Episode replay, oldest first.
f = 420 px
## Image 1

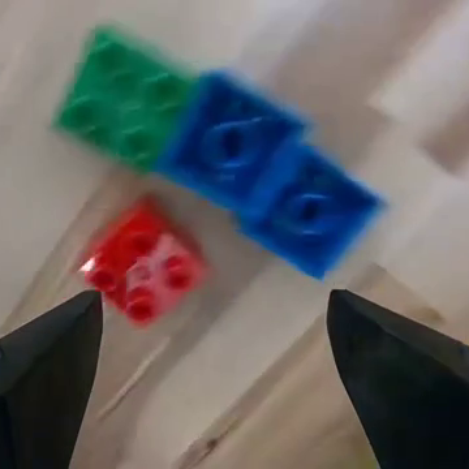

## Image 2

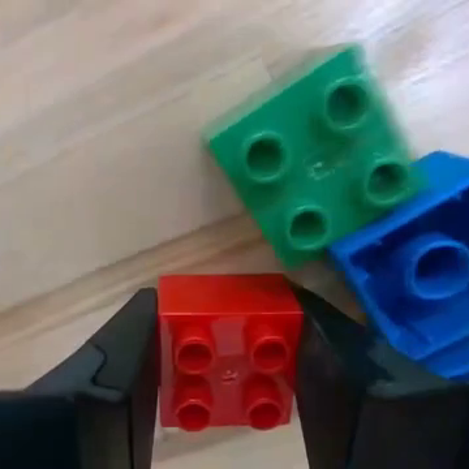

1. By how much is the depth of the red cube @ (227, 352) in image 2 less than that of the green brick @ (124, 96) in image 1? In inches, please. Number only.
0.9
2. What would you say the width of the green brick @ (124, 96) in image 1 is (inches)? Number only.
1.2
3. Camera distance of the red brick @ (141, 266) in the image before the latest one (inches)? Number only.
5.3
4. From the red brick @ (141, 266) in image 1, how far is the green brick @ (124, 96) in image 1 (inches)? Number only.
2.0
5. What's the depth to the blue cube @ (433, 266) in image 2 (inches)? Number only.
3.4
